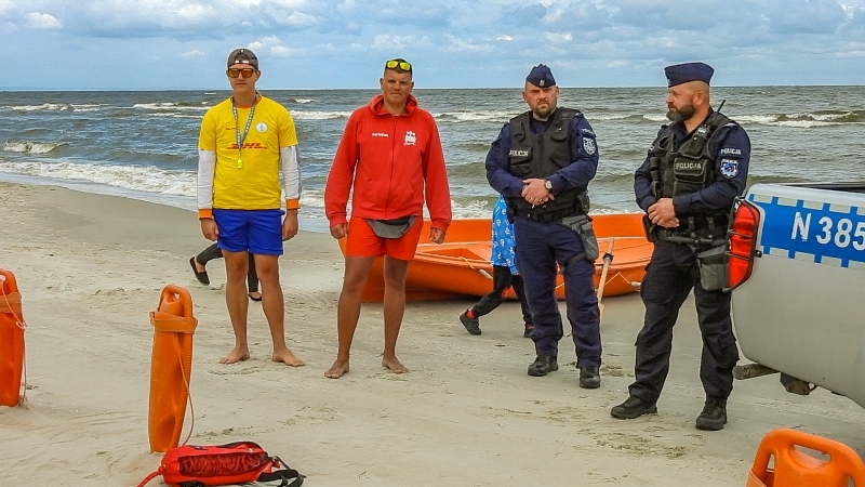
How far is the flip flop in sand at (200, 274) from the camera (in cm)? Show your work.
Edges: (189, 259), (208, 285)
Physical size ≈ 27.0 cm
Size in the image = sqrt((208 - 189)^2 + (285 - 259)^2) = 32 px
Focal length ≈ 1000 px
Depth = focal length * physical size / size in the image = 1000 * 27.0 / 32 = 843.8 cm
